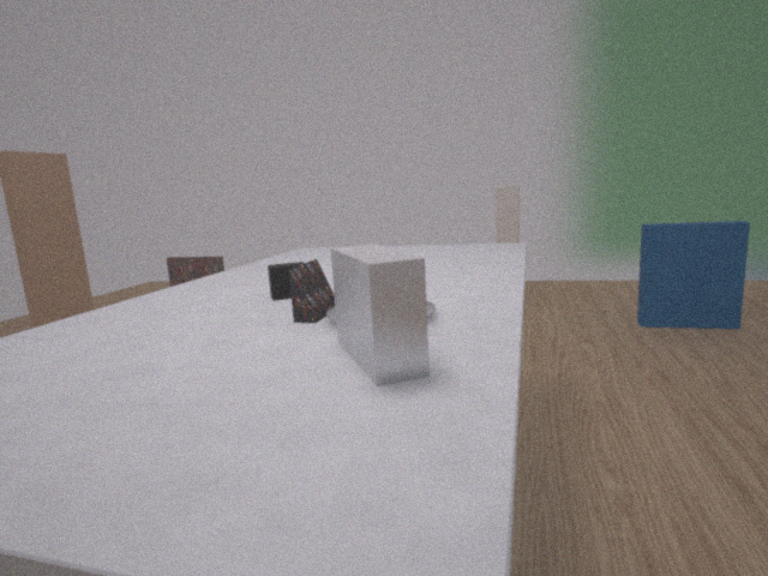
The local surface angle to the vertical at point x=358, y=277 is 0°.
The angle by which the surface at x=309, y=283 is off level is 66°.
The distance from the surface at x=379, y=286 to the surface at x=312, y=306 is 14 in.
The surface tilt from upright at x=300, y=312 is 0°.
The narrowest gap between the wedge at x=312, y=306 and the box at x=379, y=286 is 5 in.
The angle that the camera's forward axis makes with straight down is 78°.
